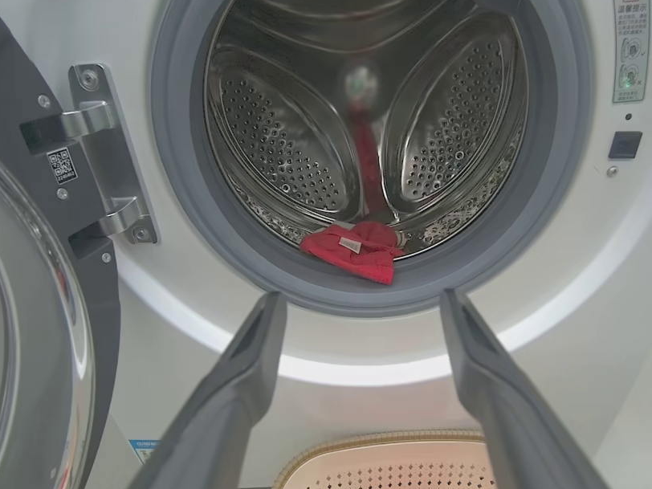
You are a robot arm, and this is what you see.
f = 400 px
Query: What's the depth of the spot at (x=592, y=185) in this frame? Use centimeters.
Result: 28.3
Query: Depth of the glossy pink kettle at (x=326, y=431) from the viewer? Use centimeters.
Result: no glossy pink kettle in view
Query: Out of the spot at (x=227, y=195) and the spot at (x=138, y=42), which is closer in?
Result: spot at (x=138, y=42)
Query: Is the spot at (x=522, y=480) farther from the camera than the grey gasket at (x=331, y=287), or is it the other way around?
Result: grey gasket at (x=331, y=287)
